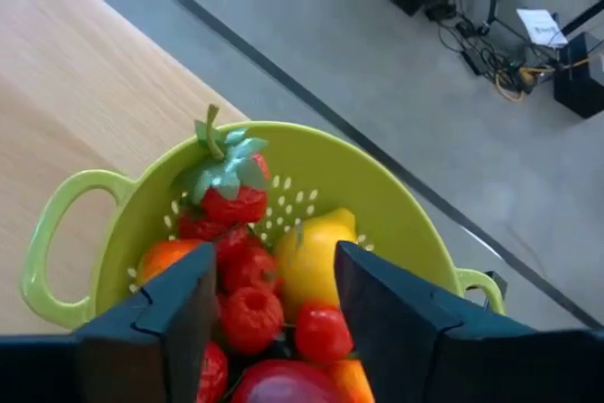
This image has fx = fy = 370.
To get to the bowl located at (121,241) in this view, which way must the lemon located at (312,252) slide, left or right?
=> left
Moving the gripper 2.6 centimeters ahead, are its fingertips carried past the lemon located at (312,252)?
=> no
